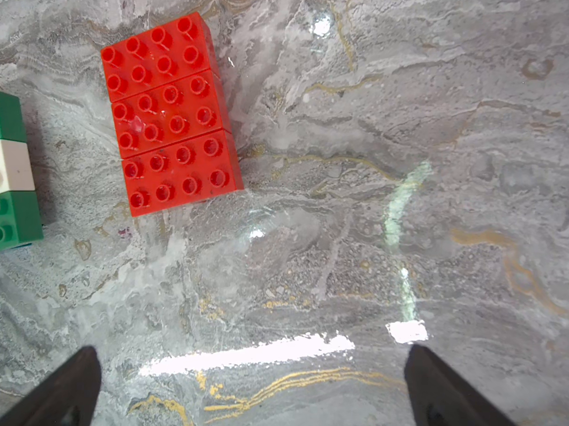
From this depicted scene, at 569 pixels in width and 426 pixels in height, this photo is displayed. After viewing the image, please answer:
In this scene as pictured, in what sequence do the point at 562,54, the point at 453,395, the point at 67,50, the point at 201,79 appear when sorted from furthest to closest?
the point at 67,50, the point at 562,54, the point at 201,79, the point at 453,395

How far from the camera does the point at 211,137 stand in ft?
0.55

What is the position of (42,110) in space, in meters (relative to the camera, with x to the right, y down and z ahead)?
(-0.185, -0.073, 0.217)

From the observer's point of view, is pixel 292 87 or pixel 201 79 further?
pixel 292 87

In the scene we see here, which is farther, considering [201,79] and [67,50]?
[67,50]

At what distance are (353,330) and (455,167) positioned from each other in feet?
0.35

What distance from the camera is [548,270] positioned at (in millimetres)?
191

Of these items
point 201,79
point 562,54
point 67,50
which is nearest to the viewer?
point 201,79

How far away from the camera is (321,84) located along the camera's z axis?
0.645 ft

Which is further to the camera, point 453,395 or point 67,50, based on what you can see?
point 67,50

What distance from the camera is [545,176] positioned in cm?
18.8

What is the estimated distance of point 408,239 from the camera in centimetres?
19.7

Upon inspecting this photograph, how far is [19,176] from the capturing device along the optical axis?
188 millimetres

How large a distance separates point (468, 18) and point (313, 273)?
0.17 m

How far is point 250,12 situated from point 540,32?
0.17 m

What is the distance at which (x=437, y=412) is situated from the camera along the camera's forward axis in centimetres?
8.7

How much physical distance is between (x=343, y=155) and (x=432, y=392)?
134 millimetres

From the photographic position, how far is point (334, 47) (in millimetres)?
195

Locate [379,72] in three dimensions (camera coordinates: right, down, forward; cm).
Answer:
(5.6, -8.0, 19.3)

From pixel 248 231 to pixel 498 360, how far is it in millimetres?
155

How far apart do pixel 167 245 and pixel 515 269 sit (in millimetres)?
207

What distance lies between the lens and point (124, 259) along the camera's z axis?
216 millimetres

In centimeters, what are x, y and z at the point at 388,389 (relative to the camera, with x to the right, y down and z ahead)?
(5.9, 9.5, 20.3)
